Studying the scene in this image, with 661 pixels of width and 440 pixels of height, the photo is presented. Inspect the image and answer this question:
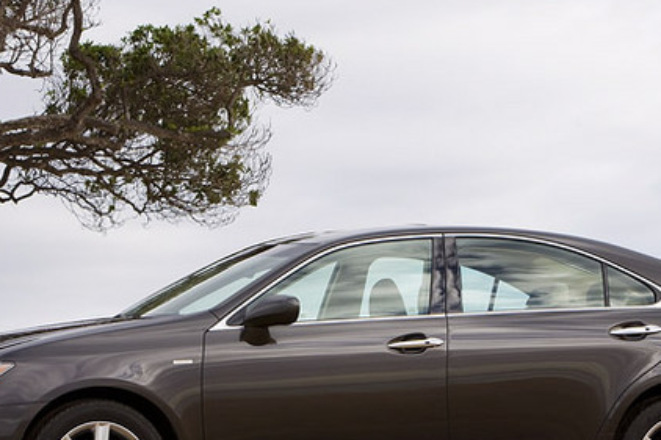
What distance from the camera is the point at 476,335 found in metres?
8.28

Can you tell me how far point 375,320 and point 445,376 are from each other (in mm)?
500

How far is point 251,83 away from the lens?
20.5 meters

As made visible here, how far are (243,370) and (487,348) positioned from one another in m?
1.39

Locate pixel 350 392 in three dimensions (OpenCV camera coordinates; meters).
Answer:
(0.11, 0.93, 8.04)

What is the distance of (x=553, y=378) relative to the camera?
27.3 feet

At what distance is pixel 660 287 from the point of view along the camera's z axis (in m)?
8.74

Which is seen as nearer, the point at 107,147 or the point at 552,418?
the point at 552,418

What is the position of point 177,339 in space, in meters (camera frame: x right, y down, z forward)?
(-0.81, 0.63, 7.92)

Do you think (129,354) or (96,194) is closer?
(129,354)

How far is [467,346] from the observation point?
8.24m

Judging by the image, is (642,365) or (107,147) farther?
(107,147)

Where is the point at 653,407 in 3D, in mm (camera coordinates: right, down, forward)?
(1845, 1072, 8427)

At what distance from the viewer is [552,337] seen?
27.6ft

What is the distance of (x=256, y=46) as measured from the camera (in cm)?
2032

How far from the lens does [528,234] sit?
8.77 m

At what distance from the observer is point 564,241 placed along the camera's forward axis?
8794 mm

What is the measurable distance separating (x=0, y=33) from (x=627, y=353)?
12453mm

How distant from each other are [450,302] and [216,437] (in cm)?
155

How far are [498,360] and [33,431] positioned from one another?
8.38 feet

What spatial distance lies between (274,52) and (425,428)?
41.9 ft
